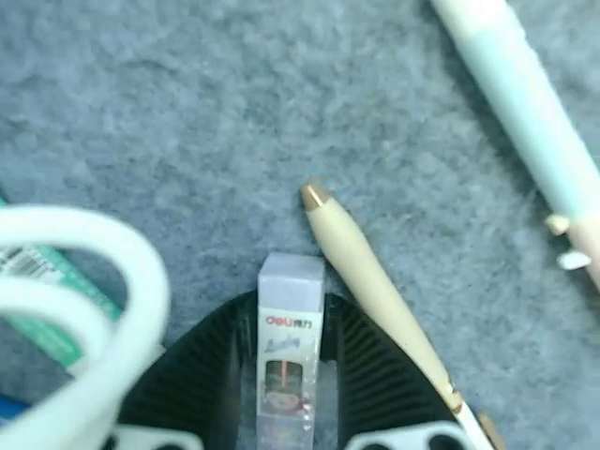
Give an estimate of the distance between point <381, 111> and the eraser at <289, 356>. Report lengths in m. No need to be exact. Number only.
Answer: 0.06
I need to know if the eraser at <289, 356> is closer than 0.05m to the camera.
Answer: No.
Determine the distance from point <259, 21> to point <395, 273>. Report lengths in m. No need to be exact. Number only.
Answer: 0.07
